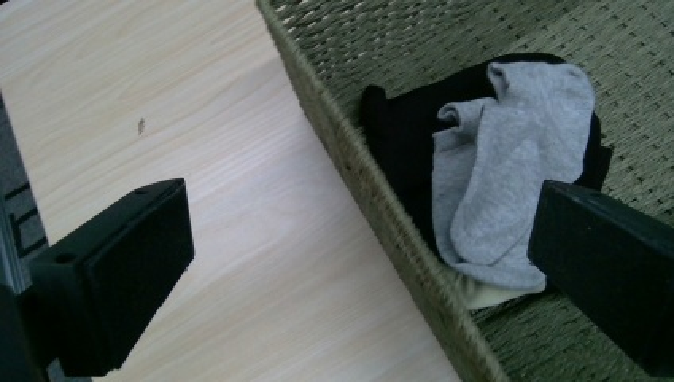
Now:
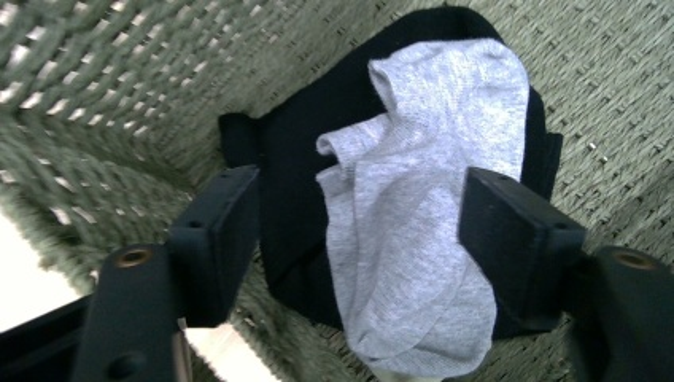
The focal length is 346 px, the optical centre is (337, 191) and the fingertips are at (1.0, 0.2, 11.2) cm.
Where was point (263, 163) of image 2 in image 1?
[389, 126]
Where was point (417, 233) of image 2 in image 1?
[509, 170]
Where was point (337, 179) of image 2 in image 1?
[452, 134]
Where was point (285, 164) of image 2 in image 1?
[404, 129]
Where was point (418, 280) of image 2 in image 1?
[503, 206]
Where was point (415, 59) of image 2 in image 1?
[521, 66]
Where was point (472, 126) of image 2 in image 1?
[555, 113]
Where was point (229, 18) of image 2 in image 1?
[394, 26]
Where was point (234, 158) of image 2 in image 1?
[369, 119]
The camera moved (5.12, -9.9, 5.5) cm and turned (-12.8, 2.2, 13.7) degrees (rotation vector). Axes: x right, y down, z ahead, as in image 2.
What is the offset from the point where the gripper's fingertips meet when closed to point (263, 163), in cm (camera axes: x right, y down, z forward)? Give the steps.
Same point in image 1: (389, 126)
Lens distortion: small
Without the rotation = (389, 126) rotated by (12.8, -2.2, -13.7) degrees = (351, 32)
Disparity in y = 32 - 163 = -131 px
Pixels from centre = 32 - 191 = -159 px
Depth = (focal length · move down - pixels from centre · move ahead) / disparity = (346 · (-9.9) - (-159) · 5.5) / (-131) = (-3425.4 - (-874.5)) / (-131) = -2550.9 / (-131) = 19.5 cm
Right of the camera = (x - centre x) · depth / focal length = (263 - 337) · 19.5 / 346 = -4.2 cm
Down from the camera = (y - centre y) · depth / focal length = (163 - 191) · 19.5 / 346 = -1.6 cm
Offset = (right, down, depth) - fingertips = (-4.2, -1.6, 19.5) - (1.0, 0.2, 11.2) = (-5.2, -1.8, 8.3) cm
Between the fingers? no
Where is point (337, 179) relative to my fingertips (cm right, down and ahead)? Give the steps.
Same point in image 1: (452, 134)
Lens distortion: small
Without the rotation = (452, 134) rotated by (12.8, -2.2, -13.7) degrees = (418, 25)
Disparity in y = 25 - 179 = -154 px
Pixels from centre = 25 - 191 = -166 px
Depth = (focal length · move down - pixels from centre · move ahead) / disparity = (346 · (-9.9) - (-166) · 5.5) / (-154) = (-3425.4 - (-913)) / (-154) = -2512.4 / (-154) = 16.3 cm
Right of the camera = (x - centre x) · depth / focal length = (337 - 337) · 16.3 / 346 = 0.0 cm
Down from the camera = (y - centre y) · depth / focal length = (179 - 191) · 16.3 / 346 = -0.6 cm
Offset = (right, down, depth) - fingertips = (0.0, -0.6, 16.3) - (1.0, 0.2, 11.2) = (-1.0, -0.8, 5.1) cm
Between the fingers? no
